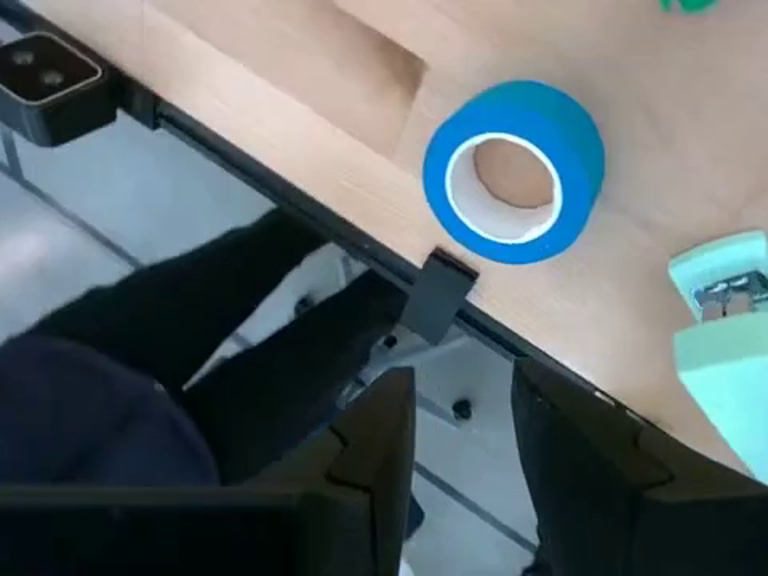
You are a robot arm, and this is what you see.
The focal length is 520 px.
Which way is the blue roll @ (514,168) from the hand, and how far along each of the hand's axes? Report lengths in millimetres. Answer in a sentence. Answer: In the end effector's own frame, reaching the blue roll @ (514,168) takes a move of 30 mm to the right, 29 mm up and 115 mm forward.
